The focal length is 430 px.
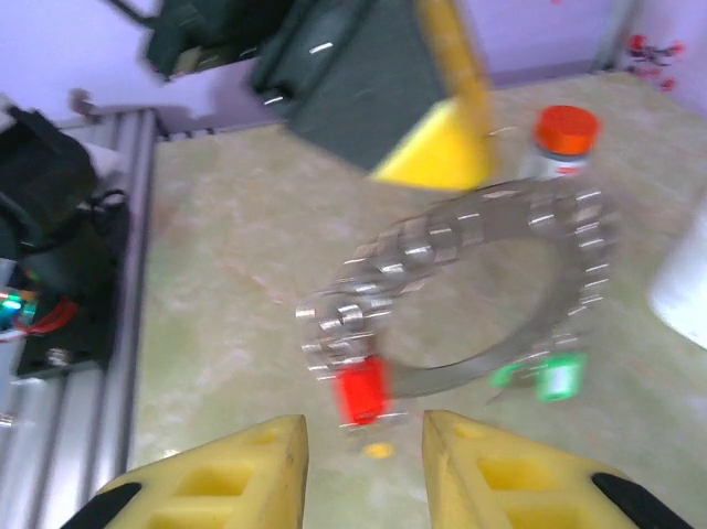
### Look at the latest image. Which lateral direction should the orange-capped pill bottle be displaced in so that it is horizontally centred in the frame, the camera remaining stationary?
left

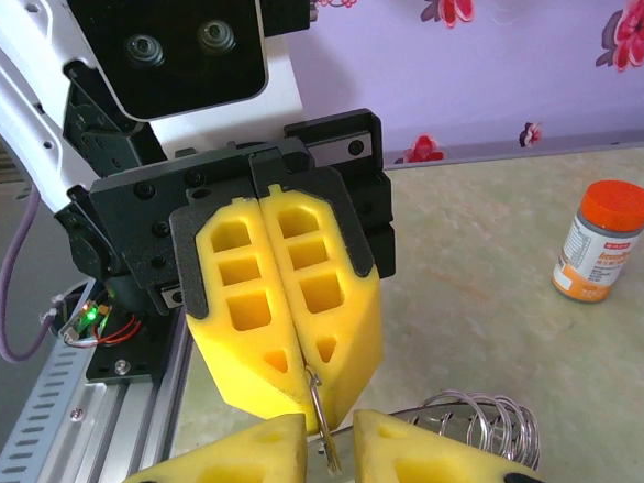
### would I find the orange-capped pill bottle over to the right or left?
right

